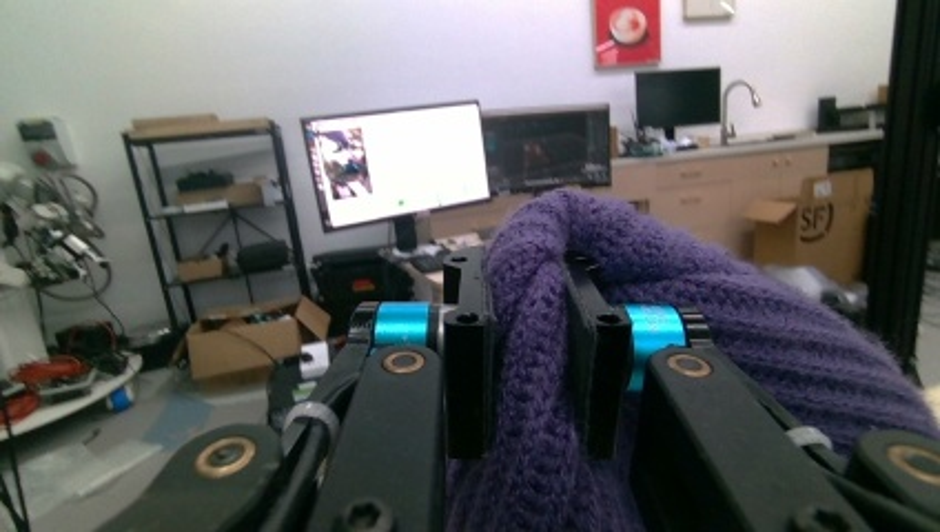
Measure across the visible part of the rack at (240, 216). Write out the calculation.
Physical span ≈ 86.0 cm
Opposite edges: (147, 225), (290, 192)
Span in pixels = √((290 - 147)² + (225 - 192)²) = 147 px
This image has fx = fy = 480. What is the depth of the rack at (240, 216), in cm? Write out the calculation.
Depth = focal length · physical span / span in pixels = 480 · 86.0 / 147 = 280.8 cm
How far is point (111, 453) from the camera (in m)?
1.87
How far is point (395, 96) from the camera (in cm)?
292.3
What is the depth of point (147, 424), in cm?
206.4
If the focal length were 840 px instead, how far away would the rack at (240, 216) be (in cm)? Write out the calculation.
Depth = focal length · physical span / span in pixels = 840 · 86.0 / 147 = 491.4 cm
